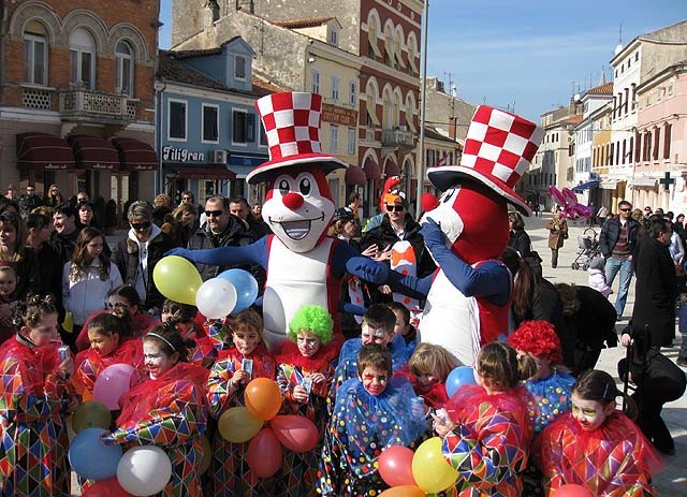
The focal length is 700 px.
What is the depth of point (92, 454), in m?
3.195
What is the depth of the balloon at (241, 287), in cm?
427.3
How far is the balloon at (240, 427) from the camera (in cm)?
355.5
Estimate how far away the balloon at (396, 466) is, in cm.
315.2
